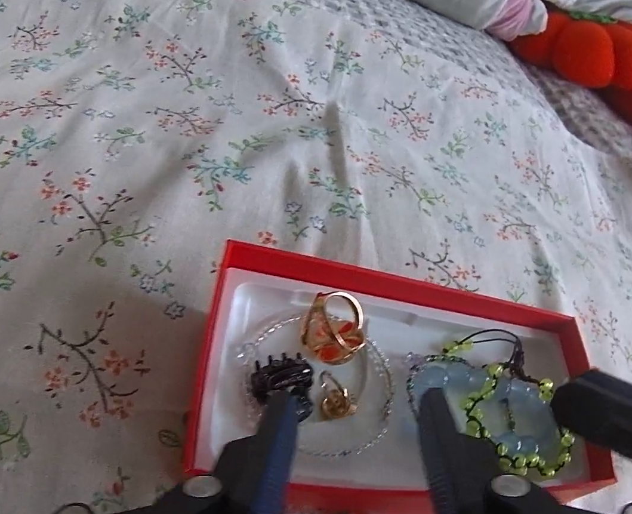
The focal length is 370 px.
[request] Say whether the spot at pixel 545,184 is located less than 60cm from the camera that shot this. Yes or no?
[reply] Yes.
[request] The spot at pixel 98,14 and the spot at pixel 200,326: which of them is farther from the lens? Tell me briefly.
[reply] The more distant is the spot at pixel 98,14.
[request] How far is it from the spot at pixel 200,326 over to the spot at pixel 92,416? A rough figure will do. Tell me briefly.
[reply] The distance is about 7cm.
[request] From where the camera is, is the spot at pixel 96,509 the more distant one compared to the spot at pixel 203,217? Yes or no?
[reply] No.
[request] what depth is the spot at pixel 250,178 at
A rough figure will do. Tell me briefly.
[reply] Its depth is about 27cm.
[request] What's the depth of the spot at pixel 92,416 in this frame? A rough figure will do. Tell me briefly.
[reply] Estimated at 16cm.
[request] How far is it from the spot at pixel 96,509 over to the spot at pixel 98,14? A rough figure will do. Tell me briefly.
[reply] About 41cm apart.
